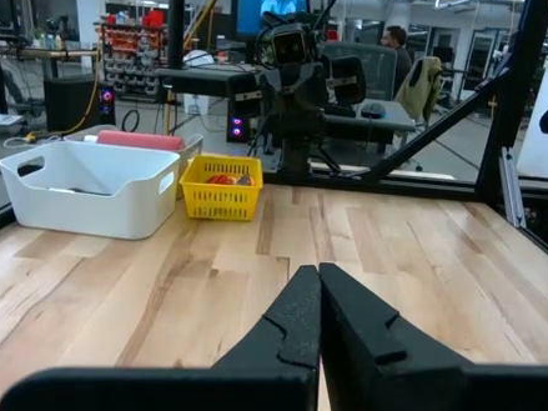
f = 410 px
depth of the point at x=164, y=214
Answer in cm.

55 cm.

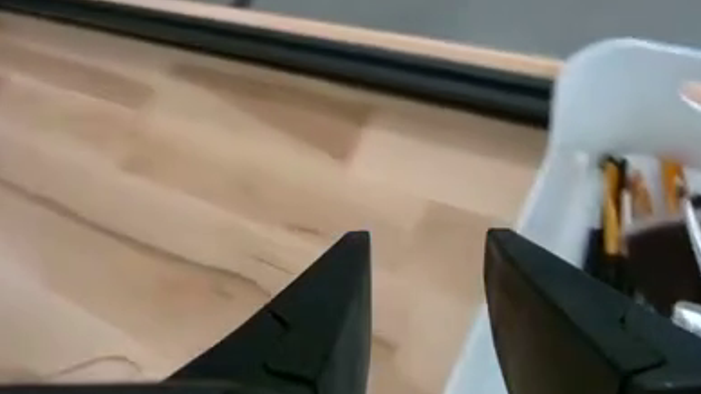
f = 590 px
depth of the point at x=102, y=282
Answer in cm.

37 cm.

